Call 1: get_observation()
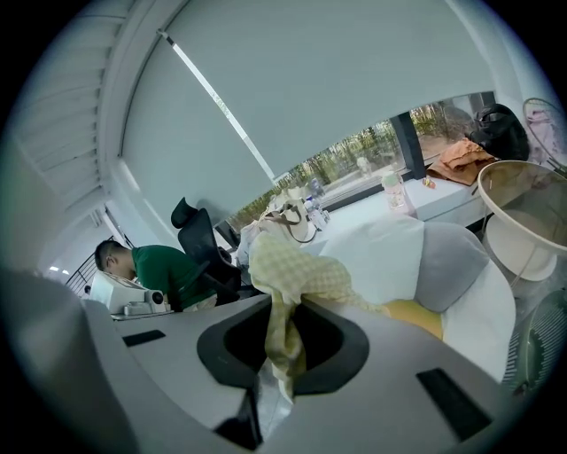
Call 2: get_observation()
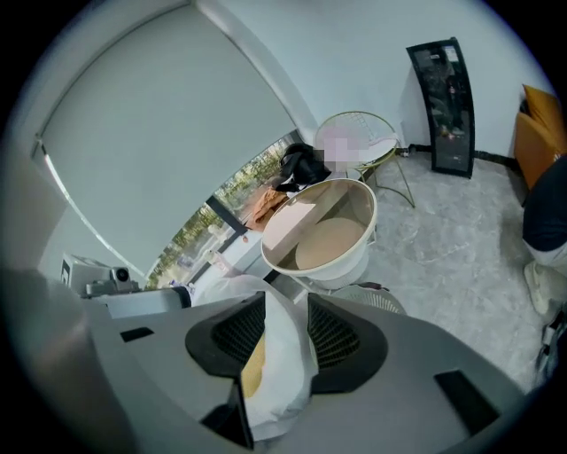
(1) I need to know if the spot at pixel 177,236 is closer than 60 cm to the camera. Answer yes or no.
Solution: No.
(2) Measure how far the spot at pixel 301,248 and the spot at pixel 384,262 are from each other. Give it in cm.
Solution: 53.9 cm.
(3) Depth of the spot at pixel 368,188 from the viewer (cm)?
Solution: 53.3 cm.
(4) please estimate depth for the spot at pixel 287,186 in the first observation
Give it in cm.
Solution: 124.6 cm.
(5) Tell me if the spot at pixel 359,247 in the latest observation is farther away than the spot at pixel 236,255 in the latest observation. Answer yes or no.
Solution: No.
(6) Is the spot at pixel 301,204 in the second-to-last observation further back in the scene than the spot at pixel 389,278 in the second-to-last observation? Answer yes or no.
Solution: Yes.
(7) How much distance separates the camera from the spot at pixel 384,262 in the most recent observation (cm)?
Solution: 69.9 cm.
